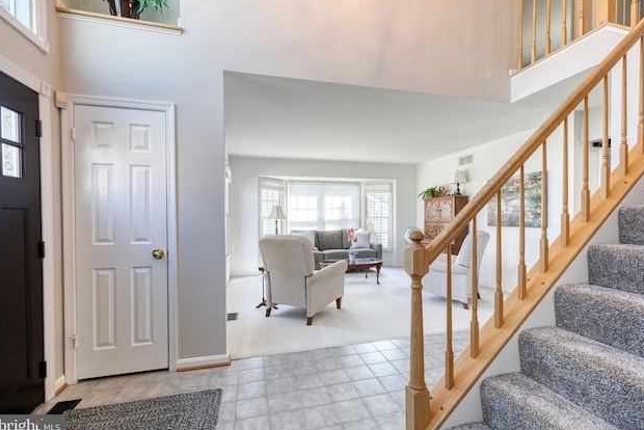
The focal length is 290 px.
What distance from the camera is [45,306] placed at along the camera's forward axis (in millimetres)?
1911

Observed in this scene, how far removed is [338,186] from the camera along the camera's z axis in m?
7.19

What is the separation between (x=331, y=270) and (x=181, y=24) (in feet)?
9.21

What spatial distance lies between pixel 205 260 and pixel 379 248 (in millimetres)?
4574

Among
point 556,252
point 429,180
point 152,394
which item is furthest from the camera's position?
point 429,180

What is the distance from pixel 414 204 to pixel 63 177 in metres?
6.42

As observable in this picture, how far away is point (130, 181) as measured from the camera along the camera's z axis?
224cm

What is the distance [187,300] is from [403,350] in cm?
190

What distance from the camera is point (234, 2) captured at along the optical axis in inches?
94.0

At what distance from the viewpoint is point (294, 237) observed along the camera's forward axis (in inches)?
130

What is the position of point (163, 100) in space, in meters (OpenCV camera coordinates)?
(-1.23, -0.89, 2.30)

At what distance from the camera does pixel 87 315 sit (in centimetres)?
216

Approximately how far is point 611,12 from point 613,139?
1104 millimetres

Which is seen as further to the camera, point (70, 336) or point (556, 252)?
point (70, 336)

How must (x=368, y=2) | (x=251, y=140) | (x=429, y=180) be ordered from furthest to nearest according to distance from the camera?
1. (x=429, y=180)
2. (x=251, y=140)
3. (x=368, y=2)

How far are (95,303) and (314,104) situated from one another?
2619 millimetres

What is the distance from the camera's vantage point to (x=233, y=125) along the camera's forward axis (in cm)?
392

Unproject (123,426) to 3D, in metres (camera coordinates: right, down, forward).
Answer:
(-1.15, 1.22, 1.70)

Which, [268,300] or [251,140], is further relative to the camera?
[251,140]

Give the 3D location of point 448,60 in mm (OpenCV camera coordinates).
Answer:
(1237, -1509, 2864)

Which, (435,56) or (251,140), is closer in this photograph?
(435,56)

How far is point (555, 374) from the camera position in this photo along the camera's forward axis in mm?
1185

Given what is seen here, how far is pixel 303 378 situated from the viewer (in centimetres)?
218
